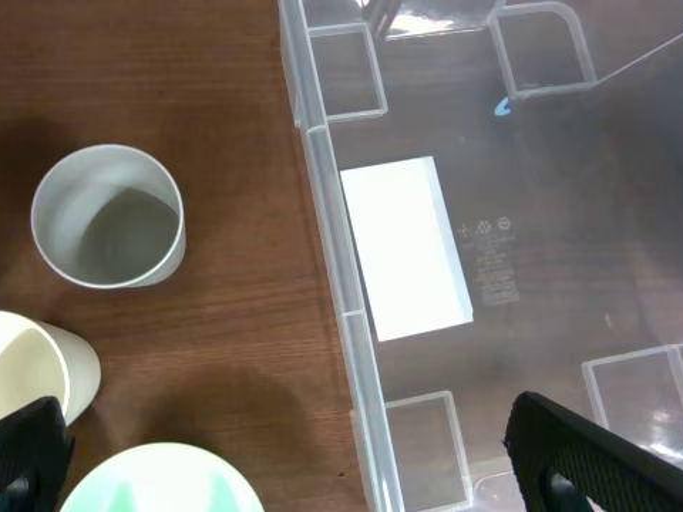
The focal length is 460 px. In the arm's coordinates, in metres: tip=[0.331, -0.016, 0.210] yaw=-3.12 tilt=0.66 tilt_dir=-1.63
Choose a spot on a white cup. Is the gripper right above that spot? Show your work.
White cup: at (107, 201)
Spot straight below the gripper: (270, 371)
Gap right in the image ≈ -0.109 m
Gap up in the image ≈ 0.107 m
Image right, in the arm's axes = (cos(yaw), sin(yaw)) = (cos(-3.12), sin(-3.12)) = (-1.000, -0.022)
Image up, in the arm's axes = (-sin(yaw), cos(yaw)) = (0.022, -1.000)
Move = gap right × image right + gap up × image up = -0.109 × (-1.000, -0.022) + 0.107 × (0.022, -1.000) = (0.111, -0.105) m
New position = tip + move = (0.331, -0.016) + (0.111, -0.105) = (0.442, -0.121) m
Length of the move = √(0.111² + (-0.105)²) = 0.153 m
Lined up (within 0.02 m)? 0.153 ≥ 0.02, so no
